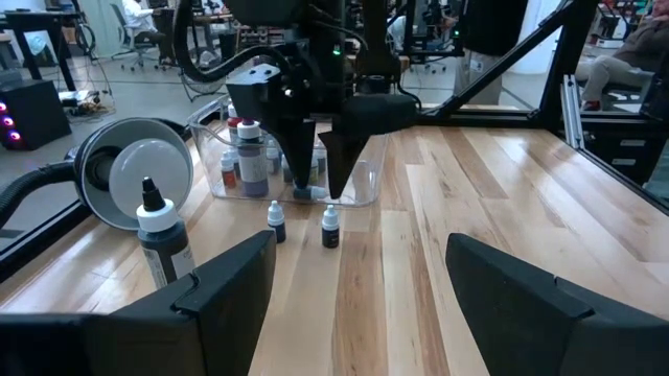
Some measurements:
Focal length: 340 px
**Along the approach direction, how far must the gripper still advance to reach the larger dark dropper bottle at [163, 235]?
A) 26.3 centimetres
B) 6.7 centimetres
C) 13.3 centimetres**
C) 13.3 centimetres

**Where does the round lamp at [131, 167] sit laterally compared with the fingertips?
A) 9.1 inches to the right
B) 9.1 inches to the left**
B) 9.1 inches to the left

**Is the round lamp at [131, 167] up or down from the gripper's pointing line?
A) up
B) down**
B) down

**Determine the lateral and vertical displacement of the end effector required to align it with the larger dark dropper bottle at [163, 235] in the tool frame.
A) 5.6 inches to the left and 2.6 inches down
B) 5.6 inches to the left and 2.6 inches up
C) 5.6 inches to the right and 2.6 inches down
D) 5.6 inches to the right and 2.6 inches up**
A) 5.6 inches to the left and 2.6 inches down

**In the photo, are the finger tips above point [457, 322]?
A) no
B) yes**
B) yes

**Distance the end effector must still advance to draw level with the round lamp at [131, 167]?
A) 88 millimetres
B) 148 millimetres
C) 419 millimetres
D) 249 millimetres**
D) 249 millimetres

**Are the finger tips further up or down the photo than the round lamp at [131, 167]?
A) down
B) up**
A) down

